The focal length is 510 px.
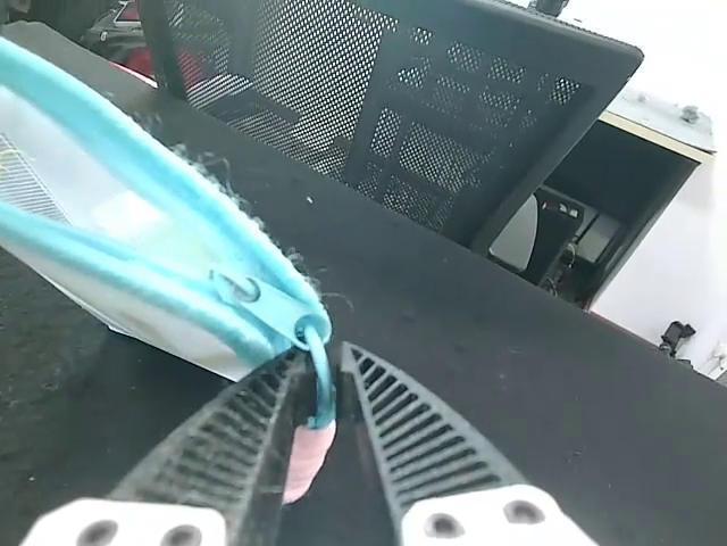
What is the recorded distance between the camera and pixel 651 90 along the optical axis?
1.452 metres

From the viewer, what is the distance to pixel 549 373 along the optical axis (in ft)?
1.175

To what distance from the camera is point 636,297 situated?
1.591 meters

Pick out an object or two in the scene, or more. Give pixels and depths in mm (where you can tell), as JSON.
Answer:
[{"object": "zip slider", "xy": [240, 289], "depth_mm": 136}, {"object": "pink tag", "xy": [301, 457]}, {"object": "black mesh chair", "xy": [375, 102]}, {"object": "teal pull cord", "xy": [322, 380]}]

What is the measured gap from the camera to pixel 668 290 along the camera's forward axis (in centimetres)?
153.8

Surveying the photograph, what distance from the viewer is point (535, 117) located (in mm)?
435

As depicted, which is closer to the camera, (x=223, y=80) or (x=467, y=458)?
(x=467, y=458)

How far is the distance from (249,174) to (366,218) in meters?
0.112

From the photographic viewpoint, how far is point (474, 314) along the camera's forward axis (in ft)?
1.270

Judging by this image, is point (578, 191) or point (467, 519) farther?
point (578, 191)

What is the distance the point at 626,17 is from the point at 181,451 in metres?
1.649

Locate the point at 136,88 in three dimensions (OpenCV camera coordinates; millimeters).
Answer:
(-243, -190, 528)

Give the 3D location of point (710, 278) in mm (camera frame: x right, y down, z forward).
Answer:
(961, 13, 1464)

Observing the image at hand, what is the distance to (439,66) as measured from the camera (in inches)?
16.97

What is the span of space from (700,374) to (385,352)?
0.846ft

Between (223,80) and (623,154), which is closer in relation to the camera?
(223,80)

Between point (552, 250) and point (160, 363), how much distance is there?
4.538ft

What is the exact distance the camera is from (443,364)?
13.34 inches
